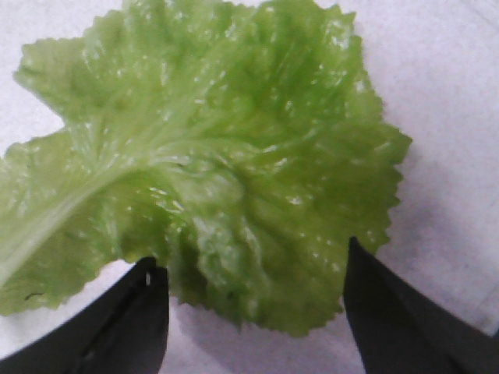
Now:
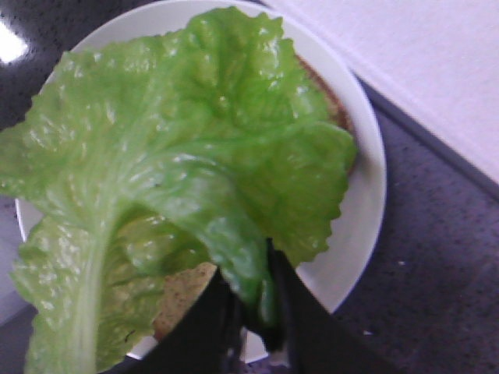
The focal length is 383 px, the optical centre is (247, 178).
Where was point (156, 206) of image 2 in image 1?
moved
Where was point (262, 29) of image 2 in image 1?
moved
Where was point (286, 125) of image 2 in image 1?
moved
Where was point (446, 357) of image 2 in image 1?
out of view
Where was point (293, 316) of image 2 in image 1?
on the gripper
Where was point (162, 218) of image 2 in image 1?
moved
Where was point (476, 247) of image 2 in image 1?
out of view
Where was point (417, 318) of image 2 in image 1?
out of view
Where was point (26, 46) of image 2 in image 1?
out of view
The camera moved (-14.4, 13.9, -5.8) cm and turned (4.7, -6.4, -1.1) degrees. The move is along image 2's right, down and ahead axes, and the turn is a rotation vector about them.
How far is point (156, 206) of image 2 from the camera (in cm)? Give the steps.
Match in image 1: it moved, so can't triangulate
Estimated depth ≈ 10.6 cm
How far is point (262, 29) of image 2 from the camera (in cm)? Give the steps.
Match in image 1: it moved, so can't triangulate
Estimated depth ≈ 14.0 cm
